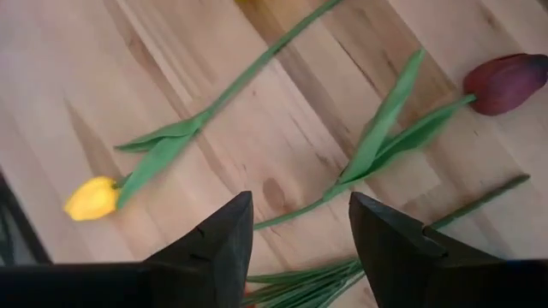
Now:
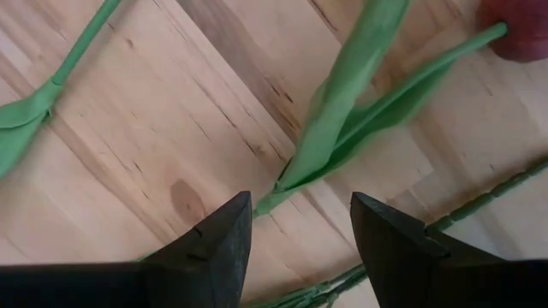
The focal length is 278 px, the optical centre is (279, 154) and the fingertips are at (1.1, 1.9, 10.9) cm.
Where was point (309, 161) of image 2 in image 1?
[356, 167]
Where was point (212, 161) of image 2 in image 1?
[294, 166]
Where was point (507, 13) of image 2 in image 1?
[475, 88]
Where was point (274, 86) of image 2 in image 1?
[338, 122]
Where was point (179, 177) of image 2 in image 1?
[270, 176]
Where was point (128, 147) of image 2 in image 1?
[240, 154]
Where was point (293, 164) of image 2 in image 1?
[346, 170]
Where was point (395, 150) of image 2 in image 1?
[414, 166]
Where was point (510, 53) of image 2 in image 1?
[483, 111]
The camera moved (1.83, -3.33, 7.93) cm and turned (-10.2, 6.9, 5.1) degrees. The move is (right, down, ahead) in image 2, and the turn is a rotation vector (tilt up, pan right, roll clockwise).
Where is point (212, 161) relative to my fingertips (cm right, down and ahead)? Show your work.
Same point in image 1: (294, 166)
Lens distortion: small
Without the rotation = (294, 166) rotated by (10.2, -6.9, -5.1) degrees = (259, 116)
Shift in x = 259 − 212 = 47 px
Pixels from centre = 259 − 279 = -20 px
Depth = (focal length × move right − pixels from centre × move ahead) / shift = (278 × 1.83 − (-20) × 7.93) / 47 = (508.74 − (-158.6)) / 47 = 667.34 / 47 = 14.2 cm
Right of the camera = (x − centre x) × depth / focal length = (212 − 279) × 14.2 / 278 = -3.4 cm
Down from the camera = (y − centre y) × depth / focal length = (161 − 154) × 14.2 / 278 = 0.4 cm
From the fingertips = (right, down, depth) − fingertips = (-3.4, 0.4, 14.2) − (1.1, 1.9, 10.9) = (-4.5, -1.5, 3.3) cm
Is that point where the fingertips would close? no
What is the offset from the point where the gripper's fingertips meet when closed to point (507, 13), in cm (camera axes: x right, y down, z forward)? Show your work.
Same point in image 1: (475, 88)
Lens distortion: small
Without the rotation = (475, 88) rotated by (10.2, -6.9, -5.1) degrees = (430, 24)
Shift in x = 430 − 507 = -77 px
Pixels from centre = 430 − 279 = 151 px
Depth = (focal length × move right − pixels from centre × move ahead) / shift = (278 × 1.83 − 151 × 7.93) / (-77) = (508.74 − 1197.43) / (-77) = -688.69 / (-77) = 8.9 cm
Right of the camera = (x − centre x) × depth / focal length = (507 − 279) × 8.9 / 278 = 7.3 cm
Down from the camera = (y − centre y) × depth / focal length = (13 − 154) × 8.9 / 278 = -4.5 cm
From the fingertips = (right, down, depth) − fingertips = (7.3, -4.5, 8.9) − (1.1, 1.9, 10.9) = (6.2, -6.4, -2.0) cm
Is that point where the fingertips would close? no
